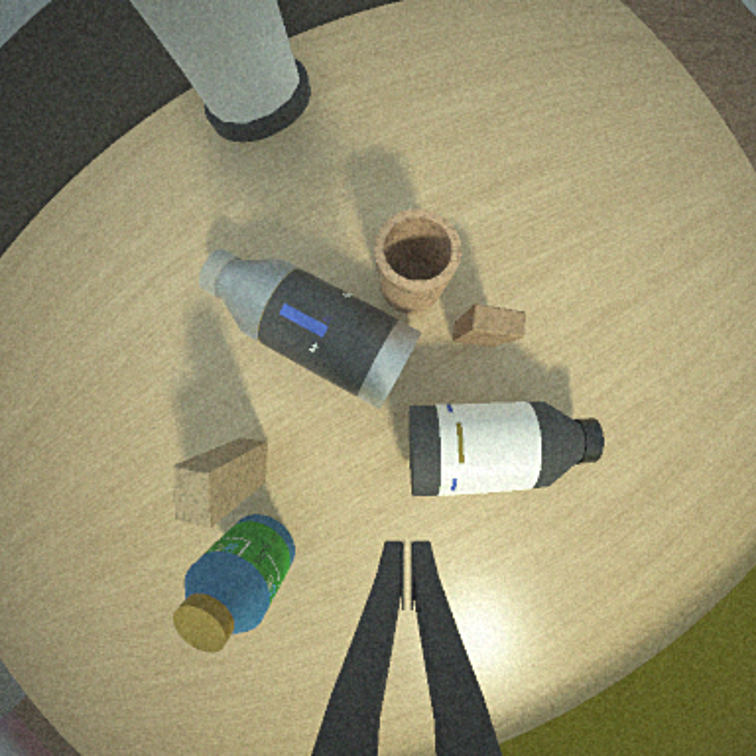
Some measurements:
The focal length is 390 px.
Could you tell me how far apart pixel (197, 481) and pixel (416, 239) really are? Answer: 174 mm
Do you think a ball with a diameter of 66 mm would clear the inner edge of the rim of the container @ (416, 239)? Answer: No
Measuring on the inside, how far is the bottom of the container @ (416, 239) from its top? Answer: 72 mm
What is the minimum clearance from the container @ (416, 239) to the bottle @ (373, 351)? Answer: 8 mm
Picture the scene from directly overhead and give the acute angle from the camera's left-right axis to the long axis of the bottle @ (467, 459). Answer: 1 deg
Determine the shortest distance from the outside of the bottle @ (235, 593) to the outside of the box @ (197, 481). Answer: 26 mm
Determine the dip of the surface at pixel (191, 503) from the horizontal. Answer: 0 deg
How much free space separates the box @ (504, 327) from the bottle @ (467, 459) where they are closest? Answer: 36 mm
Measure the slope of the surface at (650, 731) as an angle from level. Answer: 90 deg
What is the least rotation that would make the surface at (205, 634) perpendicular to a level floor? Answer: 90 deg
